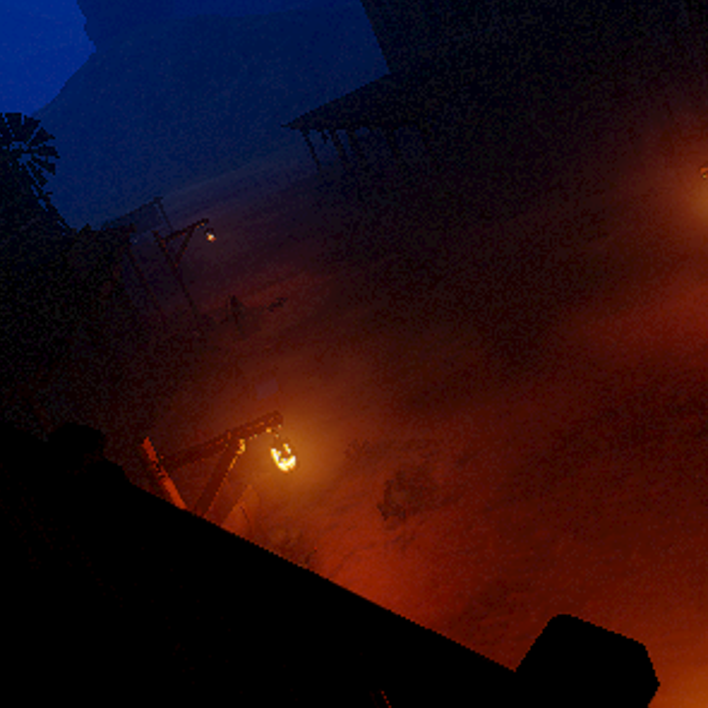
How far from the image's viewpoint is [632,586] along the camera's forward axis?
29.7 ft

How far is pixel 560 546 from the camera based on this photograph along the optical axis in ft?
33.0

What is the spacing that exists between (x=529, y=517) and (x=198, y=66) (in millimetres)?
67336

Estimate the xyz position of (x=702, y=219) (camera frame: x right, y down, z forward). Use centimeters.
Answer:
(775, -293, 1616)

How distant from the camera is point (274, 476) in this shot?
1418 cm

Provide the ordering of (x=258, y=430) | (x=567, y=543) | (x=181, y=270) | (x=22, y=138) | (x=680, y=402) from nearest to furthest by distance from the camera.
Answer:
(x=258, y=430) < (x=567, y=543) < (x=680, y=402) < (x=22, y=138) < (x=181, y=270)

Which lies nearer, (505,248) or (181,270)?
(505,248)

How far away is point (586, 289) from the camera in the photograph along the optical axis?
51.7ft

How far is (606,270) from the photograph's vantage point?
1611 centimetres

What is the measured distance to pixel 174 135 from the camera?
67.3 meters

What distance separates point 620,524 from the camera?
9901 millimetres

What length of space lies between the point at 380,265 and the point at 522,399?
10471mm

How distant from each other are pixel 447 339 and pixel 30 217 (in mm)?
13376

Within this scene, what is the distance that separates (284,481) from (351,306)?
7.59 m

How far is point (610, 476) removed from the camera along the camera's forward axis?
10701 mm

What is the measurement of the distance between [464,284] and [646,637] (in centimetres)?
1134

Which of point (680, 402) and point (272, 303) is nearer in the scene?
point (680, 402)

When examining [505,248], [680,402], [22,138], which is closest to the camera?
[680,402]

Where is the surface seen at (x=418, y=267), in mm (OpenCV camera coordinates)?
(1847, -2450, 21349)

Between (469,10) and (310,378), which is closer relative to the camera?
(310,378)

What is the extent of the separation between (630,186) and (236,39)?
55.6m

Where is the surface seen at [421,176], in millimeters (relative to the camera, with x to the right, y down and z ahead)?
(2415, -6326, 26646)

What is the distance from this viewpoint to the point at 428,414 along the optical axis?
46.8 feet
